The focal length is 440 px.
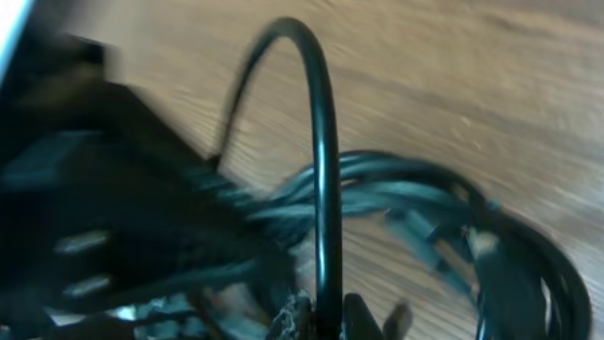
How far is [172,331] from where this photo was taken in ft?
1.56

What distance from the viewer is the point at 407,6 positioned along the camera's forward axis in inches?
14.24

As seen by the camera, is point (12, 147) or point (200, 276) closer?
point (12, 147)

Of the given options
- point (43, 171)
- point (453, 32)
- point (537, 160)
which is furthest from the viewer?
point (453, 32)

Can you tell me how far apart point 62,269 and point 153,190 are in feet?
0.13

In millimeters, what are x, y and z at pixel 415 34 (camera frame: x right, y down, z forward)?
(94, -112, 349)

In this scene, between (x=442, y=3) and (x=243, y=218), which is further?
(x=442, y=3)

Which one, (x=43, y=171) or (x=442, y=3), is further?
(x=442, y=3)

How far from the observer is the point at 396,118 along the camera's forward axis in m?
0.35

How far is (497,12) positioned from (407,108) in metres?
0.10

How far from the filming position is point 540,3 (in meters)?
0.28

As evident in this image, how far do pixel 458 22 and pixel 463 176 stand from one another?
121 millimetres

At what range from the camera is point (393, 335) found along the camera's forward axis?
0.32m

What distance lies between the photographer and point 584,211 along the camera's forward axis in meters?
0.24

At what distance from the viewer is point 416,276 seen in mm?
314

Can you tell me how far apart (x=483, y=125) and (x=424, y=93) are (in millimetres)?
59

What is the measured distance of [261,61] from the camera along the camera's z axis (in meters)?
0.52

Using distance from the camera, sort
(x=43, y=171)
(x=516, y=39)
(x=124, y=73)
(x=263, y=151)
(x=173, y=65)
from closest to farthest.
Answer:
(x=43, y=171), (x=516, y=39), (x=263, y=151), (x=173, y=65), (x=124, y=73)

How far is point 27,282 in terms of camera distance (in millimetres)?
134

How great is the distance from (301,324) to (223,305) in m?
0.42

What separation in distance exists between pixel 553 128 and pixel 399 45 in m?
0.15

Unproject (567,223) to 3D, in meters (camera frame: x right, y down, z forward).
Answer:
(0.155, 0.032, 0.243)

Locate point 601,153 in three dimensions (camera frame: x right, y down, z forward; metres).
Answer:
(0.172, -0.009, 0.235)
